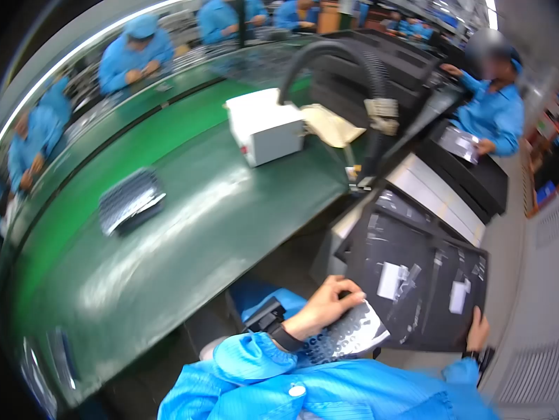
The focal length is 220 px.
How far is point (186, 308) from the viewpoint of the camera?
33.6cm

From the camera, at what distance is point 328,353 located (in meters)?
0.31

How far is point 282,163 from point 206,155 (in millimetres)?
191

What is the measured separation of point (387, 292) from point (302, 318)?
205mm

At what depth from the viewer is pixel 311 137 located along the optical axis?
52.1 cm

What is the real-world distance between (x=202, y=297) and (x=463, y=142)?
3.331 feet

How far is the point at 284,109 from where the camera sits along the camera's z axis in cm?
45.0

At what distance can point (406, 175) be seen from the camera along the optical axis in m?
0.63

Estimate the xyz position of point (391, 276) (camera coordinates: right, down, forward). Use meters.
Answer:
(0.230, 0.138, 0.389)

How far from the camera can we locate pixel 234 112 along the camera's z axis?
463 millimetres

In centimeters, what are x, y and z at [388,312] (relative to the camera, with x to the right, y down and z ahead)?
(21.6, 21.1, 36.1)

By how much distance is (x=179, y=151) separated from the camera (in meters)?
0.50

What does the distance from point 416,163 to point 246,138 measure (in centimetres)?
62.3

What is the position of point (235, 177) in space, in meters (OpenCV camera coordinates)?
(-0.102, -0.073, 0.479)

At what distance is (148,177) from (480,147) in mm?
1090

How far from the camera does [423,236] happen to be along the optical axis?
0.43m

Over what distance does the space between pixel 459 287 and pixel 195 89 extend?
1061 millimetres

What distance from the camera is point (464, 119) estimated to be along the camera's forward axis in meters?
0.82
